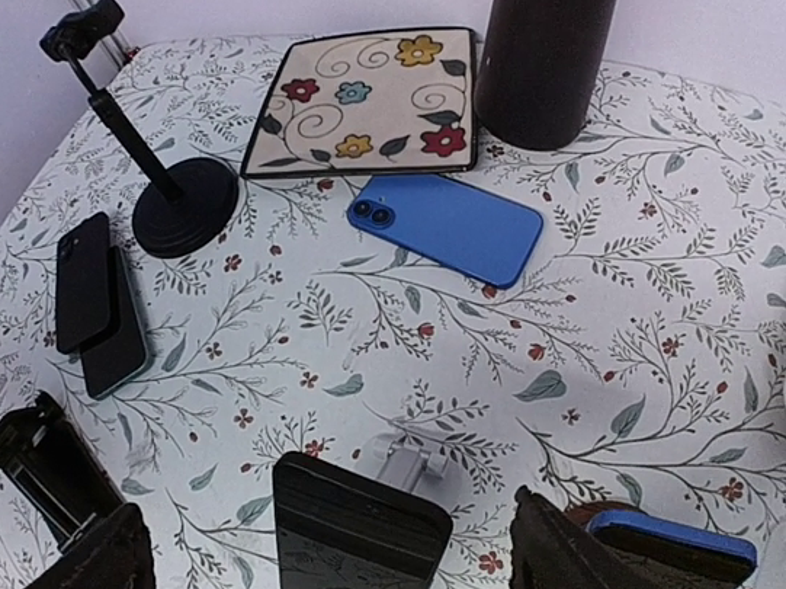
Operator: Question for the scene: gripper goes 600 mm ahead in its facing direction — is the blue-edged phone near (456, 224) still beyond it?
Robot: nope
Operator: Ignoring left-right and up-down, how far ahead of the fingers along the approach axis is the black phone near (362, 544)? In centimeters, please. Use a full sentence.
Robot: The approach-axis offset between the TCP and the black phone near (362, 544) is 5.0 cm.
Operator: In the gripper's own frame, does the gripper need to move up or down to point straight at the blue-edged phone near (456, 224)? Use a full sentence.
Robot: For pointing at the blue-edged phone near (456, 224), the required vertical shift in the end effector's frame is down.
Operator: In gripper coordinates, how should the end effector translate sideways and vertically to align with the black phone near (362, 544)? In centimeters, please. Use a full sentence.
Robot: To line the gripper up with the black phone near (362, 544) in its own frame, it should move 1.4 cm right and 8.0 cm down.
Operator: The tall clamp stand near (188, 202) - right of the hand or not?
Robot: nope
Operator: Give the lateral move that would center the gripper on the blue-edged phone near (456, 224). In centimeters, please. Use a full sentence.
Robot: Relative to the jaws, the side-to-side position of the blue-edged phone near (456, 224) is 10.0 cm right.
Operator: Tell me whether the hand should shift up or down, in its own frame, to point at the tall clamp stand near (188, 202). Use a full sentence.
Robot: To aim directly at the tall clamp stand near (188, 202), the end effector must shift, in its own frame, down.
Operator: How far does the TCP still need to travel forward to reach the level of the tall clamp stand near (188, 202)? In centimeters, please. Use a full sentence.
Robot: Projected onto the approach axis, the distance from the fingertips to the tall clamp stand near (188, 202) comes to 36.8 cm.
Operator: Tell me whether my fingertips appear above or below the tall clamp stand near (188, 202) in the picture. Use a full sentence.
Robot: In the picture, the fingertips are below the tall clamp stand near (188, 202).
